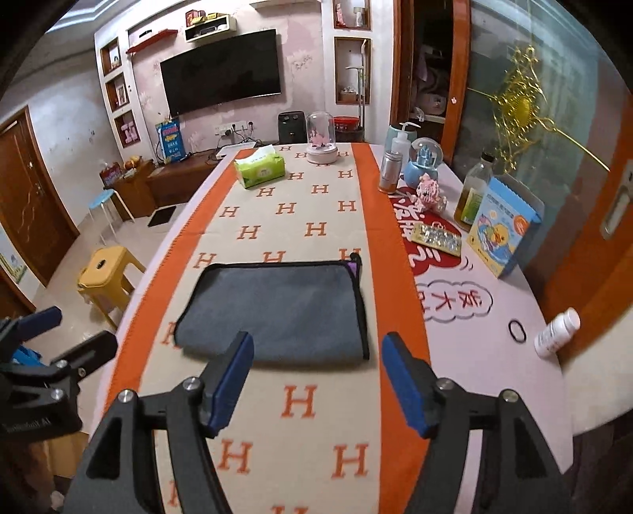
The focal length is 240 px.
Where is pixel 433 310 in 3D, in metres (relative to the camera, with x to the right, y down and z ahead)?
(0.196, 0.067, 0.374)

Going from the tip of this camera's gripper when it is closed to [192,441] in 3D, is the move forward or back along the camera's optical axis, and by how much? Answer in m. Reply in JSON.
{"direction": "back", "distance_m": 0.075}

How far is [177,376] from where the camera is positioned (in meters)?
0.30

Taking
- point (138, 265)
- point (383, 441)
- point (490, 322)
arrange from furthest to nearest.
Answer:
point (138, 265) → point (490, 322) → point (383, 441)

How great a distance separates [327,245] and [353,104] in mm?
1803

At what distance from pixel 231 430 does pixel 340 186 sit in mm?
612

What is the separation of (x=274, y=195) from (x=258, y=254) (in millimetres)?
226

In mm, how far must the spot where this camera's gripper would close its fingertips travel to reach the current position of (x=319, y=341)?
205

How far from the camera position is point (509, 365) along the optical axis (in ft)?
0.95

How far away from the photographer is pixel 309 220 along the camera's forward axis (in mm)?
541

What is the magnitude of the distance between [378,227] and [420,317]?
231 millimetres

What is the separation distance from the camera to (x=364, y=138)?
1.78 m

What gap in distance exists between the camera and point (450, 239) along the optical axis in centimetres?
47.9

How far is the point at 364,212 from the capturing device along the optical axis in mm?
554

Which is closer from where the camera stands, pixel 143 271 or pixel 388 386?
pixel 388 386

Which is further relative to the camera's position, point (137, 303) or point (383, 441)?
point (137, 303)

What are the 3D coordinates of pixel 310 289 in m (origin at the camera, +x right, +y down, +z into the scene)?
(-0.012, 0.030, 0.400)

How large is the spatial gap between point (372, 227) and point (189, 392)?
495 millimetres

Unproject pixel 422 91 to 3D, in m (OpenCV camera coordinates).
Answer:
(0.717, -1.233, 1.202)

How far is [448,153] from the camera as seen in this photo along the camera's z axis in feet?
2.56

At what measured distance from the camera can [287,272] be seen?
1.402 feet

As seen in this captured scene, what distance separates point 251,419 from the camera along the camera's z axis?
0.27 metres

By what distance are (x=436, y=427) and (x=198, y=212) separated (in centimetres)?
67.9

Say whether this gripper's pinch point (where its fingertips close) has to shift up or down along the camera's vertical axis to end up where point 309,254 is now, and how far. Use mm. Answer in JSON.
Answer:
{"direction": "up", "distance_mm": 69}

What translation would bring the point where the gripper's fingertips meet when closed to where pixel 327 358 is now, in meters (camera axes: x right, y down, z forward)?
(0.011, 0.080, 0.180)

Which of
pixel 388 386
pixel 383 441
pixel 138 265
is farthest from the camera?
pixel 138 265

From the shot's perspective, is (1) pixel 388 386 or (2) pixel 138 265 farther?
(2) pixel 138 265
